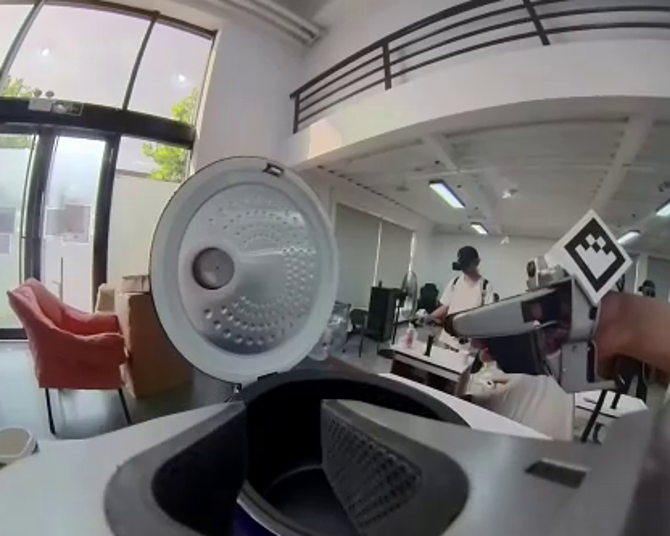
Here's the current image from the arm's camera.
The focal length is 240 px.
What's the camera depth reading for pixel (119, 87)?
1.79 metres

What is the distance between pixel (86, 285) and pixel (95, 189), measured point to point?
1.10 metres

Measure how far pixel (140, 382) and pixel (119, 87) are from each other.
3.28 metres

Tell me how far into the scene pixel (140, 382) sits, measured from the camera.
1.26 metres

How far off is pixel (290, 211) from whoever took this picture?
0.31 metres

